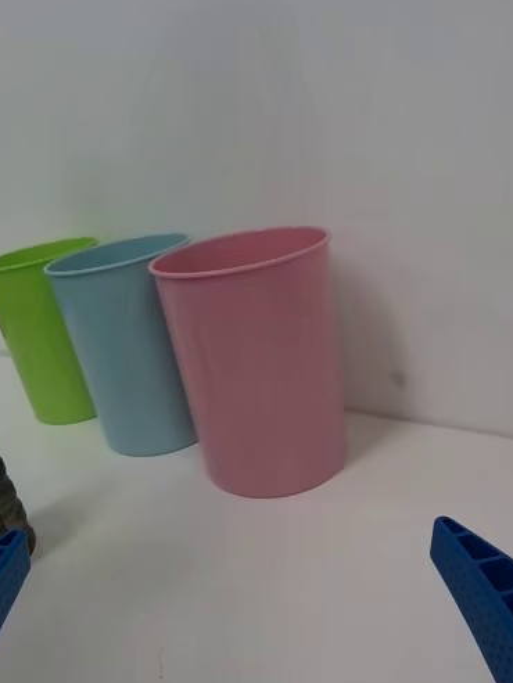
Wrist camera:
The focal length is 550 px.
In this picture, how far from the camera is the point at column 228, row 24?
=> 21.5 inches
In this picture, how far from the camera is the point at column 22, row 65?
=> 28.4 inches
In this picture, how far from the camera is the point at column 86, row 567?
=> 17.9 inches
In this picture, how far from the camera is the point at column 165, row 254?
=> 20.9 inches
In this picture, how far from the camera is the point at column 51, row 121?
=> 28.8 inches
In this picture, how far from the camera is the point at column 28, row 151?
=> 30.8 inches
